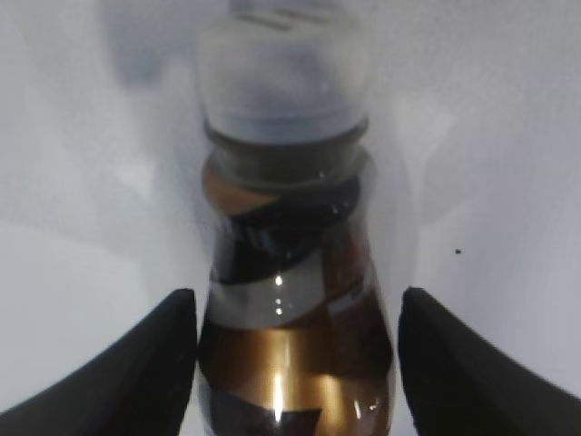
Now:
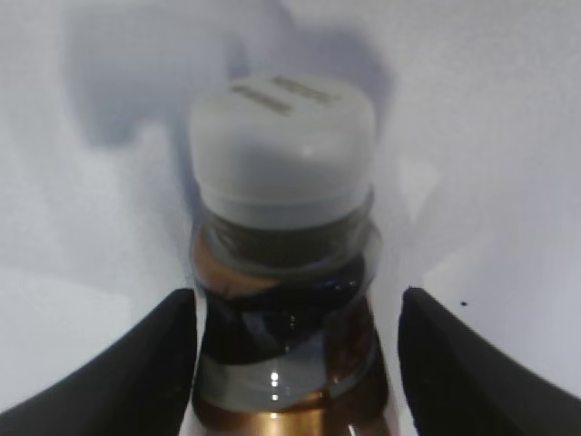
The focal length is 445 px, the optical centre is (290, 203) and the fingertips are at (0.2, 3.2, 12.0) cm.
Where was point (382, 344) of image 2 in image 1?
[380, 283]
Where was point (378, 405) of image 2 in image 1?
[371, 329]
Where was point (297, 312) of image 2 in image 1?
[298, 227]
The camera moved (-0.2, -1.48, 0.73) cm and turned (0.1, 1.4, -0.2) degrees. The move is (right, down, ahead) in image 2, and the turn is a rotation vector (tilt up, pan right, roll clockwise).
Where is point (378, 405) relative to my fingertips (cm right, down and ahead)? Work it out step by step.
In image 1: (371, 329)
Lens distortion: small
Without the rotation = (371, 329) rotated by (-0.1, -1.4, 0.2) degrees = (359, 330)
Parallax in y = 330 - 405 = -75 px
Pixels from centre = 330 - 203 = 127 px
Depth = (focal length · move down - pixels from centre · move ahead) / parallax = (445 · (-1.48) - 127 · 0.73) / (-75) = (-658.6 - 92.71) / (-75) = -751.31 / (-75) = 10.0 cm
Right of the camera = (x - centre x) · depth / focal length = (378 - 290) · 10.0 / 445 = 2.0 cm
Down from the camera = (y - centre y) · depth / focal length = (405 - 203) · 10.0 / 445 = 4.5 cm
Offset = (right, down, depth) - fingertips = (2.0, 4.5, 10.0) - (0.2, 3.2, 12.0) = (1.8, 1.3, -2.0) cm
Between the fingers? yes
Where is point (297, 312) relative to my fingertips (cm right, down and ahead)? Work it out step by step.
In image 1: (298, 227)
Lens distortion: small
Without the rotation = (298, 227) rotated by (-0.1, -1.4, 0.2) degrees = (287, 228)
Parallax in y = 228 - 312 = -84 px
Pixels from centre = 228 - 203 = 25 px
Depth = (focal length · move down - pixels from centre · move ahead) / parallax = (445 · (-1.48) - 25 · 0.73) / (-84) = (-658.6 - 18.25) / (-84) = -676.85 / (-84) = 8.1 cm
Right of the camera = (x - centre x) · depth / focal length = (297 - 290) · 8.1 / 445 = 0.1 cm
Down from the camera = (y - centre y) · depth / focal length = (312 - 203) · 8.1 / 445 = 2.0 cm
Offset = (right, down, depth) - fingertips = (0.1, 2.0, 8.1) - (0.2, 3.2, 12.0) = (-0.1, -1.2, -3.9) cm
Between the fingers? no
